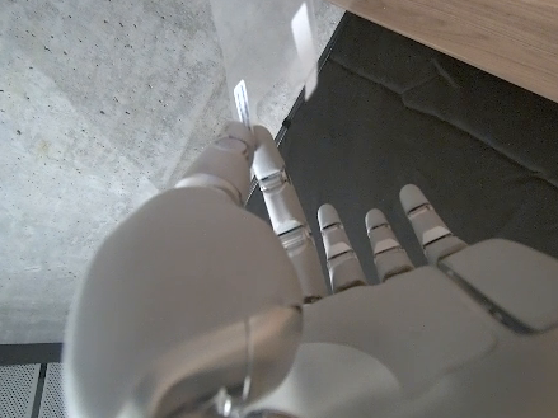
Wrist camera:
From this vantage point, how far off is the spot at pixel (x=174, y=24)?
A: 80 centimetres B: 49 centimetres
A
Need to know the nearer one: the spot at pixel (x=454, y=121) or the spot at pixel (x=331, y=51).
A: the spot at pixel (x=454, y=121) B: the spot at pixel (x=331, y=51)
A
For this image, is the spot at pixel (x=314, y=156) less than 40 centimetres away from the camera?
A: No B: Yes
A
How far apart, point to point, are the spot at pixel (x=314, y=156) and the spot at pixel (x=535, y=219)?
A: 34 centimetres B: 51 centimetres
B
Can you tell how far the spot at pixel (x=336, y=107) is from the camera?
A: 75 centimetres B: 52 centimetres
A
